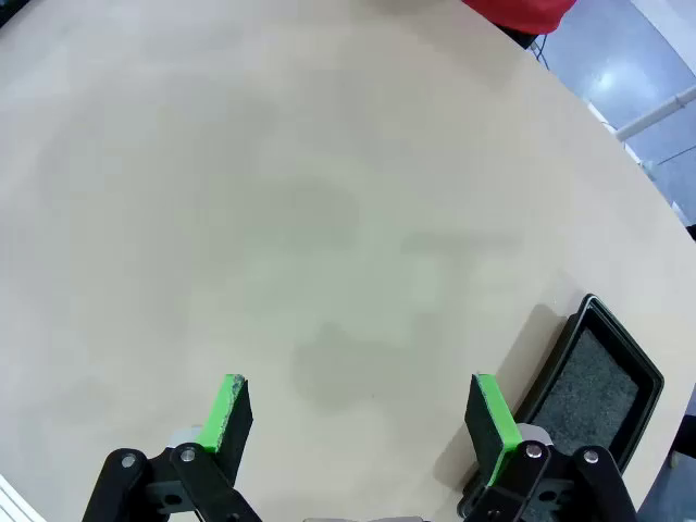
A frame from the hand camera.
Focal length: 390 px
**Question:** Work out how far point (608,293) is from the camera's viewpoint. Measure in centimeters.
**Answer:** 29.1 centimeters

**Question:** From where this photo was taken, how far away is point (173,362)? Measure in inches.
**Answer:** 9.1 inches

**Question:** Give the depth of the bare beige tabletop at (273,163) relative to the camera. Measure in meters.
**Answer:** 0.260 meters

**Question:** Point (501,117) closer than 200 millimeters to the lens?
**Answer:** No

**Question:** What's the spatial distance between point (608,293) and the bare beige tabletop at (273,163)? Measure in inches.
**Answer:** 11.7 inches

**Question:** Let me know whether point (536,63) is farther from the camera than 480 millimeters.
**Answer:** No

